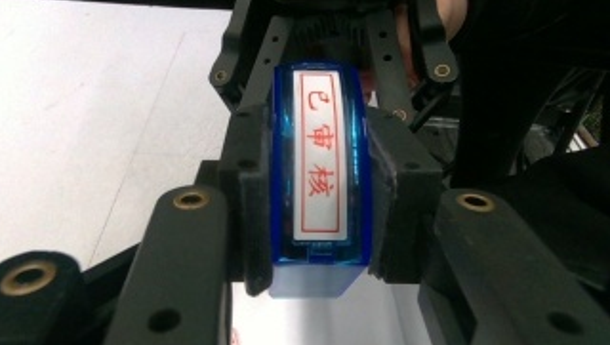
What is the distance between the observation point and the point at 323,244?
0.095 metres

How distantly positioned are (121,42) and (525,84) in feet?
1.244

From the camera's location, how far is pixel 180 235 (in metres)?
0.068

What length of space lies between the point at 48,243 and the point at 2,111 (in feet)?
0.499

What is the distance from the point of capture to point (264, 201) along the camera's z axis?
85mm

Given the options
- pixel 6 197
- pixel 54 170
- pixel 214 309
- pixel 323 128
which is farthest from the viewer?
pixel 54 170

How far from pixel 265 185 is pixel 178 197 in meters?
0.017

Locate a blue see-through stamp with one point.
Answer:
(317,170)

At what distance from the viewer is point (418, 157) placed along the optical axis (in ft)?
0.294

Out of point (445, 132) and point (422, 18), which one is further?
point (445, 132)

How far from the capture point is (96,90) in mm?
353

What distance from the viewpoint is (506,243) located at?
6.9 cm

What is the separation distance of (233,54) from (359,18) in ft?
0.171

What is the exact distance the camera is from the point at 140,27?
0.436 m

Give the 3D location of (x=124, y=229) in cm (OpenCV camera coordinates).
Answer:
(-11.5, 3.7, 25.7)

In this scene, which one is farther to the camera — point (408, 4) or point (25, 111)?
point (25, 111)

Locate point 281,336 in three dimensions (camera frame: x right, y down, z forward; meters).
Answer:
(-0.013, 0.088, 0.220)

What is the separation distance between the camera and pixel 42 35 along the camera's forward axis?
409mm
